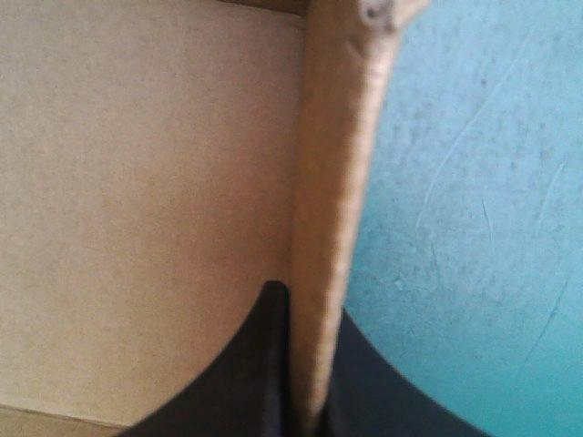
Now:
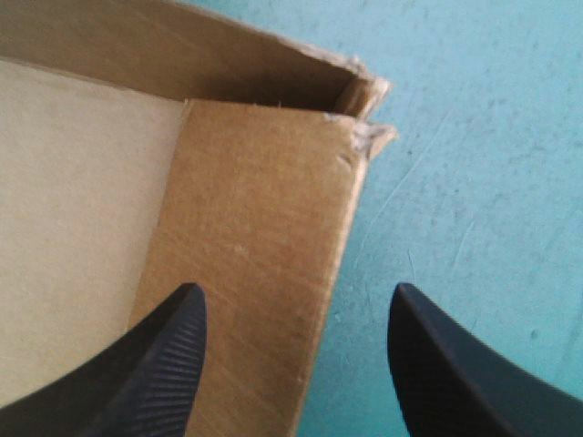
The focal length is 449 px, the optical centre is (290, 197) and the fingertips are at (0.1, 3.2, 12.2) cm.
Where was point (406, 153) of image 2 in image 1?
[479, 83]
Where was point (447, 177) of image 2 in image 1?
[531, 109]
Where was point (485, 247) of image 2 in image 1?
[578, 193]
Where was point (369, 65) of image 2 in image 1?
out of view
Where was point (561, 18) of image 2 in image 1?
out of view
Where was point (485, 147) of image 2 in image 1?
[576, 71]
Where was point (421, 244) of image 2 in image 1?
[498, 193]
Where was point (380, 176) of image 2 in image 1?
[447, 112]
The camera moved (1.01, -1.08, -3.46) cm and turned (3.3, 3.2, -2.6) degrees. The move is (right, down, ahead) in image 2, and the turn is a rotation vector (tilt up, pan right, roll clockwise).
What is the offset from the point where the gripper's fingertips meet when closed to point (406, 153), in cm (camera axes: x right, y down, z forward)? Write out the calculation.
In image 1: (479, 83)
Lens distortion: small
Corrected for the turn = (479, 83) rotated by (-3.3, -3.2, 2.6) degrees = (452, 120)
Disparity in x = 452 - 406 = 46 px
Pixels from centre = 452 - 290 = 162 px
Depth = (focal length · move right - pixels from centre · move ahead) / disparity = (449 · 1.01 - 162 · (-3.46)) / 46 = (453.49 - (-560.52)) / 46 = 1014.01 / 46 = 22.0 cm
Right of the camera = (x - centre x) · depth / focal length = (406 - 290) · 22.0 / 449 = 5.7 cm
Down from the camera = (y - centre y) · depth / focal length = (153 - 197) · 22.0 / 449 = -2.2 cm
From the fingertips = (right, down, depth) - fingertips = (5.7, -2.2, 22.0) - (0.1, 3.2, 12.2) = (5.6, -5.4, 9.8) cm
Is that point where the fingertips would close? no
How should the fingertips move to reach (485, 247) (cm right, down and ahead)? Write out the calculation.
In image 1: (578, 193)
Lens distortion: small
Corrected for the turn = (578, 193) rotated by (-3.3, -3.2, 2.6) degrees = (544, 231)
Disparity in x = 544 - 485 = 59 px
Pixels from centre = 544 - 290 = 254 px
Depth = (focal length · move right - pixels from centre · move ahead) / disparity = (449 · 1.01 - 254 · (-3.46)) / 59 = (453.49 - (-878.84)) / 59 = 1332.33 / 59 = 22.6 cm
Right of the camera ≈ 9.6 cm
Down from the camera ≈ 2.5 cm
From the fingertips = (right, down, depth) - fingertips = (9.6, 2.5, 22.6) - (0.1, 3.2, 12.2) = (9.5, -0.7, 10.4) cm
Is that point where the fingertips would close? no
